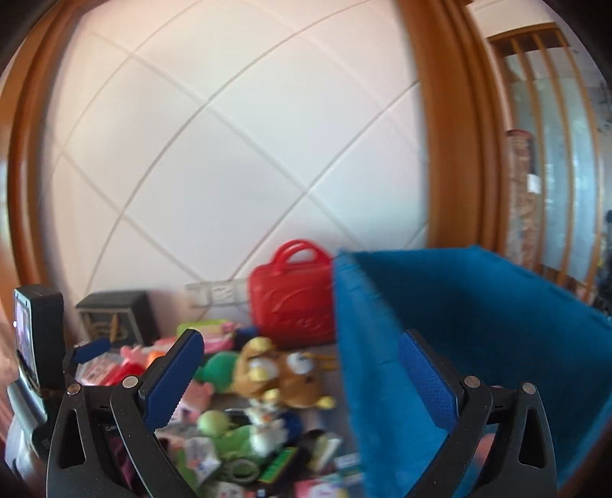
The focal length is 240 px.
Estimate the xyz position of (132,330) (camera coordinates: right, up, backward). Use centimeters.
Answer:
(-51.8, -20.9, -56.5)

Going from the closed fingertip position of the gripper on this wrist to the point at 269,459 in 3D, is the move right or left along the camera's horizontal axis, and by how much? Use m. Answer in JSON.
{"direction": "left", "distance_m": 0.055}

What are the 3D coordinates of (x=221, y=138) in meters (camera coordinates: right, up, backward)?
(-0.236, 0.366, -0.603)

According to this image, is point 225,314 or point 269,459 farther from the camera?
point 225,314

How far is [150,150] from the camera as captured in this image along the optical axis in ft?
1.829

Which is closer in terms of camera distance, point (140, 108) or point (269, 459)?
point (269, 459)

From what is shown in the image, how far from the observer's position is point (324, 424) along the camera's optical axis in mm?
376

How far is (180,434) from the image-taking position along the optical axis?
34.0 cm

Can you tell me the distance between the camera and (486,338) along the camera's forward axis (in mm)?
430

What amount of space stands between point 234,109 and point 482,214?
96.5 centimetres

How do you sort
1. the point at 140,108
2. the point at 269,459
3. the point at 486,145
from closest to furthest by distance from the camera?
1. the point at 269,459
2. the point at 140,108
3. the point at 486,145

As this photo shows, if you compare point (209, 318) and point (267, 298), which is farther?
point (209, 318)

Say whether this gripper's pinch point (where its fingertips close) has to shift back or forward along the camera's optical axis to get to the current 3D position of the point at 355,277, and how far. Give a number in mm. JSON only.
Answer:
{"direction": "forward", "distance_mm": 249}

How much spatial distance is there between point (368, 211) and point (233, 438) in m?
0.748

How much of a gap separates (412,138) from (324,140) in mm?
352

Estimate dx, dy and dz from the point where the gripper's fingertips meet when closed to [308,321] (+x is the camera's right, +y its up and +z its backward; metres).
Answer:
(0.019, -0.127, -0.498)

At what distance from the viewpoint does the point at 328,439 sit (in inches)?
12.85

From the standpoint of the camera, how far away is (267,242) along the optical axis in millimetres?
723

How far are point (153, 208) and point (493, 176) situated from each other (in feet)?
4.084

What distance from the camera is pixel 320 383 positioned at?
40.3 cm

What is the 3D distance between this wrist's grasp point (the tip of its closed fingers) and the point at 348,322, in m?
0.268

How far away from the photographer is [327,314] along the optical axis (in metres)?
0.632

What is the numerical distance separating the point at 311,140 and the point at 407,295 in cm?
53.4

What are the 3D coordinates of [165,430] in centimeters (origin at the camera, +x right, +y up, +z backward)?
(-28.3, -35.1, -33.5)

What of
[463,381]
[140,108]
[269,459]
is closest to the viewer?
[463,381]

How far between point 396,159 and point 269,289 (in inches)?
24.28

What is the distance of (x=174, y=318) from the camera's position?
71.9 centimetres
